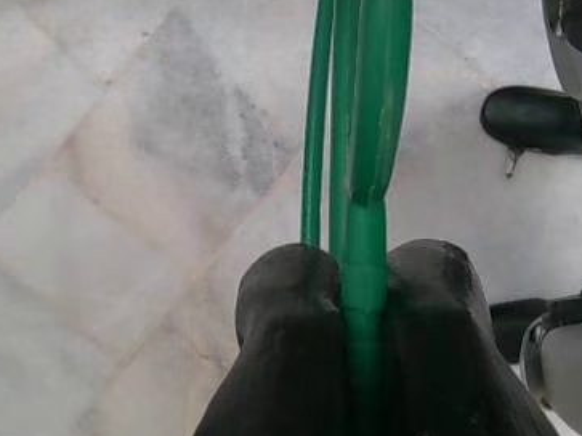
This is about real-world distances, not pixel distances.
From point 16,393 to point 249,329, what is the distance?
0.836m

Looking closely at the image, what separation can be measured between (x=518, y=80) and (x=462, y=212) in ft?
0.515

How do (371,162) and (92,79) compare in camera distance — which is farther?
(92,79)

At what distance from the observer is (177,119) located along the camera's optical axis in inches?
31.09

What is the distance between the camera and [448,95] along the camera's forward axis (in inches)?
28.56

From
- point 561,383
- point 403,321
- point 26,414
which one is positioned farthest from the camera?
point 26,414

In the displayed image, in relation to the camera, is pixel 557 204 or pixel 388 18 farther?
pixel 557 204

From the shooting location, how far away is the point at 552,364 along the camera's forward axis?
37.2 cm

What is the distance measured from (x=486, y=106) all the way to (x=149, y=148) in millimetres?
395

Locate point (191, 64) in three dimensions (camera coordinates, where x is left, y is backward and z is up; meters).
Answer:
(0.119, -0.791, 0.184)

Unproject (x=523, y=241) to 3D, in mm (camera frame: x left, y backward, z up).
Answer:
(-254, -699, -26)

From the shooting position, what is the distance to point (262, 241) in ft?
2.502

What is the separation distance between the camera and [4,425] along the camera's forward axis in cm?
81.0

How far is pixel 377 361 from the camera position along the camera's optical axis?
0.236 ft

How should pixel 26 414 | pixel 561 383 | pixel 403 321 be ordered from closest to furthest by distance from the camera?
pixel 403 321
pixel 561 383
pixel 26 414

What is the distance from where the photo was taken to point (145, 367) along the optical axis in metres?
0.779

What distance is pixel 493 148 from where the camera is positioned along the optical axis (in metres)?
0.712

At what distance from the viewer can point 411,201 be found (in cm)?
72.4

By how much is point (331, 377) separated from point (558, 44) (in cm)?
42.3

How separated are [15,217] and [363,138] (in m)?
0.829

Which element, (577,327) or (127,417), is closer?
(577,327)

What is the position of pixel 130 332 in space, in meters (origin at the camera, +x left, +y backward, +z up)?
(0.195, -0.784, -0.141)

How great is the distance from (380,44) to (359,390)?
0.038 meters
